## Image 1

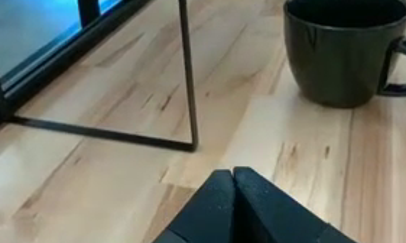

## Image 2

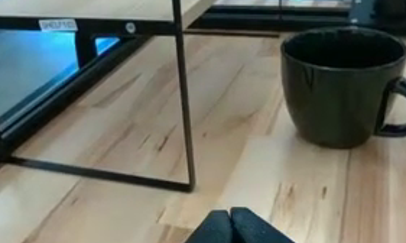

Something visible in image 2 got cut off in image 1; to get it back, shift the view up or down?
up
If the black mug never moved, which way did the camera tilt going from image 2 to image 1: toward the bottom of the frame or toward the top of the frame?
toward the bottom of the frame
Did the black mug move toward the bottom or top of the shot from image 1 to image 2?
bottom
